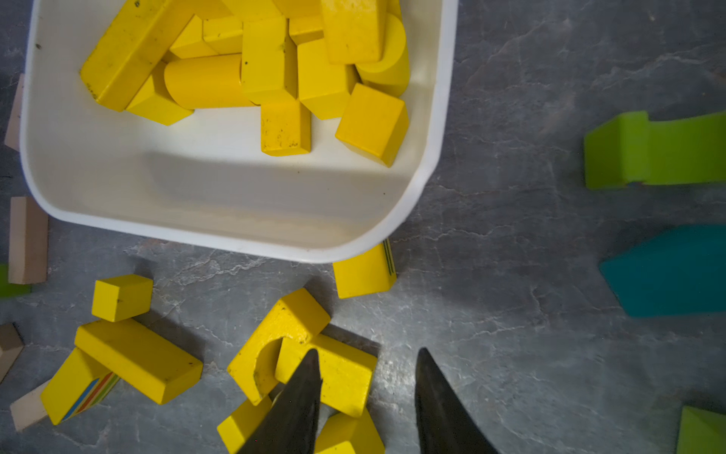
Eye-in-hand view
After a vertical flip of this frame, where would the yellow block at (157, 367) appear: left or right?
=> left
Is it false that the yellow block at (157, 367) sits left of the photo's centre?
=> no
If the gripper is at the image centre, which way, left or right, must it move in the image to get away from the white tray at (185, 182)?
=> right
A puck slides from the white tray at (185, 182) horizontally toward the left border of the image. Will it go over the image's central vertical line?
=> no
